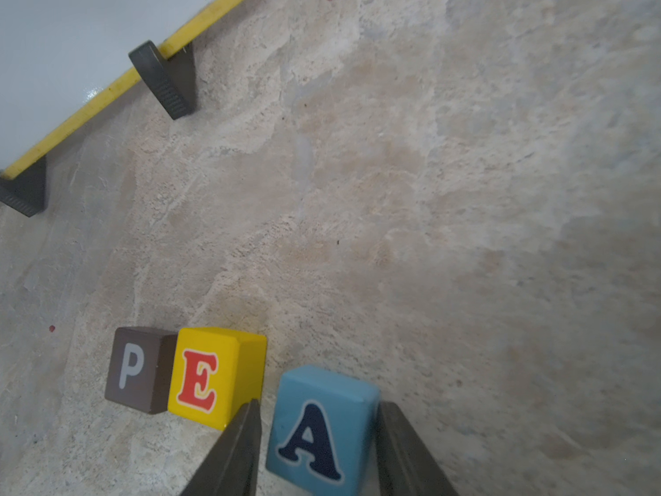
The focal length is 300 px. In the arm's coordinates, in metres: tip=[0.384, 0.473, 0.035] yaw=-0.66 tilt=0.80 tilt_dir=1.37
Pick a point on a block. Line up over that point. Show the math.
Block: at (323, 424)
Where the gripper would land: (318, 417)
Gap right in the image: about 0.004 m
Gap up in the image: about 0.001 m
Image right, in the arm's axes = (cos(yaw), sin(yaw)) = (cos(-0.66), sin(-0.66)) = (0.790, -0.613)
Image up, in the arm's axes = (-sin(yaw), cos(yaw)) = (0.613, 0.790)
Move = gap right * image right + gap up * image up = 0.004 * (0.790, -0.613) + 0.001 * (0.613, 0.790) = (0.004, -0.002) m
Target = tip + move = (0.384, 0.473) + (0.004, -0.002) = (0.388, 0.471) m
Distance to move = sqrt(0.004^2 + (-0.002)^2) = 0.004 m
Lined up already (within 0.02 m)? 0.004 < 0.02, so yes
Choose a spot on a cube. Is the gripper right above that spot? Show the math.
Cube: at (143, 347)
Where the gripper would land: (318, 417)
Gap right in the image: about -0.083 m
Gap up in the image: about 0.018 m
Image right, in the arm's axes = (cos(yaw), sin(yaw)) = (cos(-0.66), sin(-0.66)) = (0.790, -0.613)
Image up, in the arm's axes = (-sin(yaw), cos(yaw)) = (0.613, 0.790)
Move = gap right * image right + gap up * image up = -0.083 * (0.790, -0.613) + 0.018 * (0.613, 0.790) = (-0.055, 0.065) m
Target = tip + move = (0.384, 0.473) + (-0.055, 0.065) = (0.329, 0.538) m
Distance to move = sqrt((-0.055)^2 + 0.065^2) = 0.085 m
Lined up (within 0.02 m)? 0.085 >= 0.02, so no
